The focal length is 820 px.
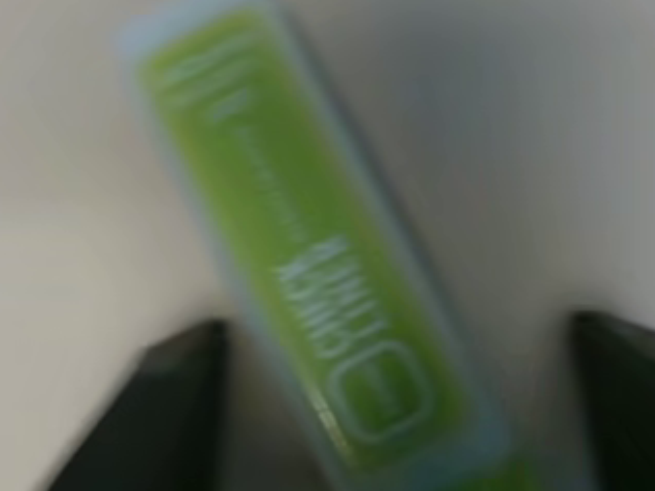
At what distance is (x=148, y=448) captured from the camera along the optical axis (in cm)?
8.6

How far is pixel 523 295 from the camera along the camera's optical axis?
0.119 meters

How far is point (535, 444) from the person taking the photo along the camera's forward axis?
116 millimetres

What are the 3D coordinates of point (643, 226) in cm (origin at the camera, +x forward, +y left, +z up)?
(11.9, -4.6, 0.3)

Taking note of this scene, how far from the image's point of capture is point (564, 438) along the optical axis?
11.7 centimetres

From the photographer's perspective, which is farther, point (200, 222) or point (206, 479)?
point (200, 222)

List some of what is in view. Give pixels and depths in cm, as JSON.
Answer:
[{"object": "green bar", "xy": [347, 363], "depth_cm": 11.1}]

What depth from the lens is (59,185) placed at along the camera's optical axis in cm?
12.4

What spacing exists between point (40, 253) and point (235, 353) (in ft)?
0.106

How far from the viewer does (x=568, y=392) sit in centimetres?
11.7

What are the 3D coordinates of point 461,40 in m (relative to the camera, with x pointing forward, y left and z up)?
(0.123, -0.020, 0.030)

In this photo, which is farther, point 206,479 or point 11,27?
point 11,27

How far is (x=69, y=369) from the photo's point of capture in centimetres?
12.0

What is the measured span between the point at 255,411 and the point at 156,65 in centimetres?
5.1

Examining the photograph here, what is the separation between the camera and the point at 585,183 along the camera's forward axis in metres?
0.120

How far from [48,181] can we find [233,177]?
3.0cm

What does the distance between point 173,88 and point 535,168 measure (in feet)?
0.174
